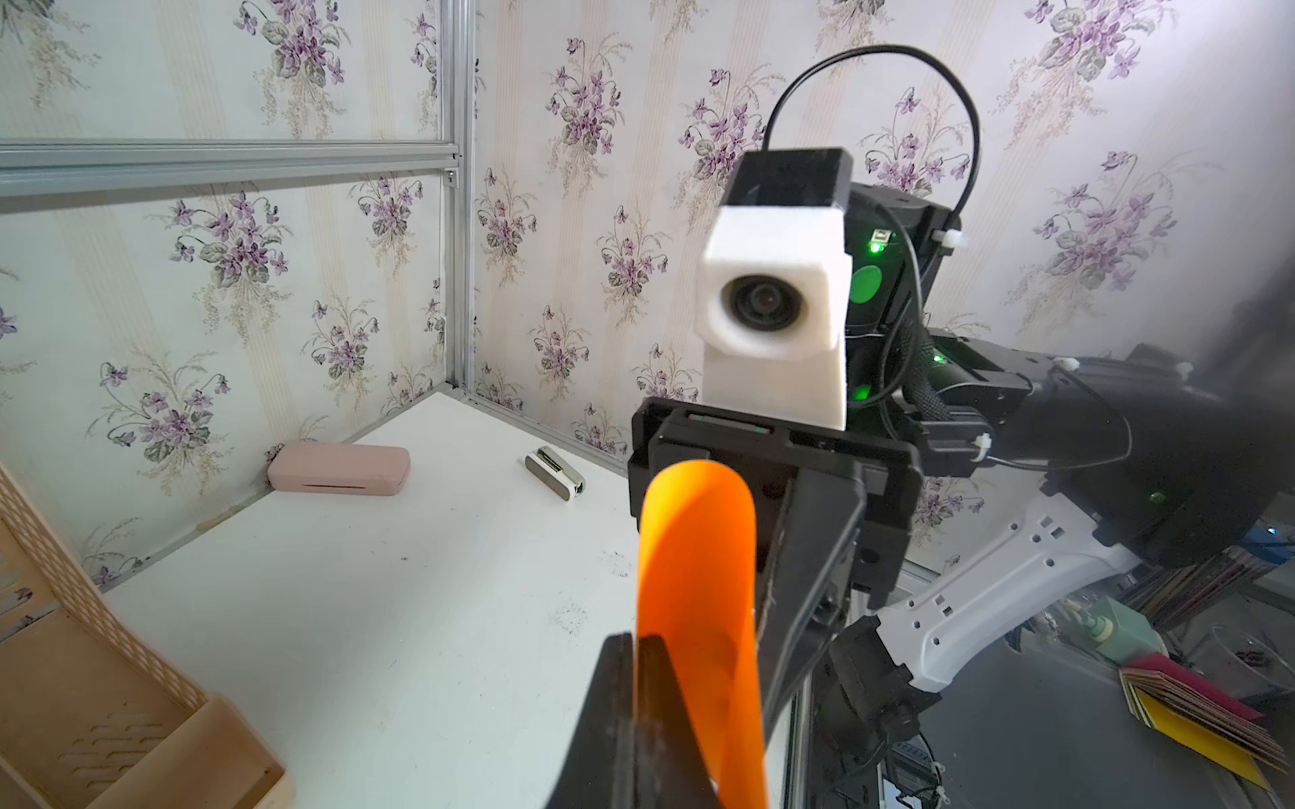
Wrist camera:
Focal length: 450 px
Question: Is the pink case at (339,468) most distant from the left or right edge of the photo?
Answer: Right.

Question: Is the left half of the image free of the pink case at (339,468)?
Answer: No.

